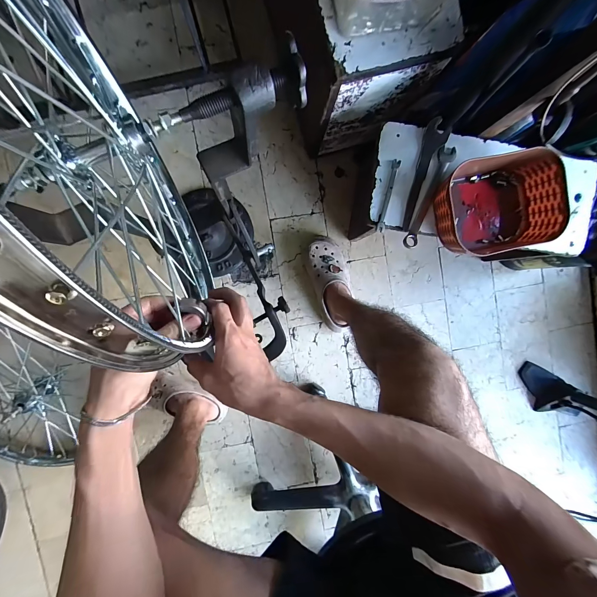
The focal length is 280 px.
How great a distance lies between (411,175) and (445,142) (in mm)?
86

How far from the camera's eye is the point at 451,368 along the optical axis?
295mm

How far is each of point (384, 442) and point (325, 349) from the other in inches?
20.65

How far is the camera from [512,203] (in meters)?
0.537

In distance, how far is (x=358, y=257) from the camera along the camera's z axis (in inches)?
30.29

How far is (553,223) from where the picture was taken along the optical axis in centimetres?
49.6

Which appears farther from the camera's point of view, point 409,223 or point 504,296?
point 504,296

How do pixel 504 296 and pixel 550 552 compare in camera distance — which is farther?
pixel 504 296

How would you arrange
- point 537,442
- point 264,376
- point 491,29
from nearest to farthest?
1. point 264,376
2. point 491,29
3. point 537,442

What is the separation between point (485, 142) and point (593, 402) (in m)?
0.720

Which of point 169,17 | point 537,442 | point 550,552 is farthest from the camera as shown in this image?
point 537,442

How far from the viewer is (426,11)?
442mm

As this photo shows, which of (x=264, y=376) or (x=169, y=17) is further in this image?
(x=169, y=17)

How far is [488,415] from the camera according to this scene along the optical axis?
84.2 centimetres

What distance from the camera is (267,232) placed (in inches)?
29.18

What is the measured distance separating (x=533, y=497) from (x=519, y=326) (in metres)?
0.748

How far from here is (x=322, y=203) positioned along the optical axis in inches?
29.54

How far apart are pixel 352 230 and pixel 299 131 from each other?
293mm

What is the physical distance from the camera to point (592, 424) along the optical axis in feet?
2.690

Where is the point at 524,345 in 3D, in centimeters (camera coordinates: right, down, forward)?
(67.0, 13.8, 82.0)

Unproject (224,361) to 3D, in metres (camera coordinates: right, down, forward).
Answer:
(-0.077, 0.066, 0.289)

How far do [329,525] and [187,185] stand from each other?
100.7 centimetres

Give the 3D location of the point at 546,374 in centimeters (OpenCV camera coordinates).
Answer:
(73.8, 22.5, 82.3)
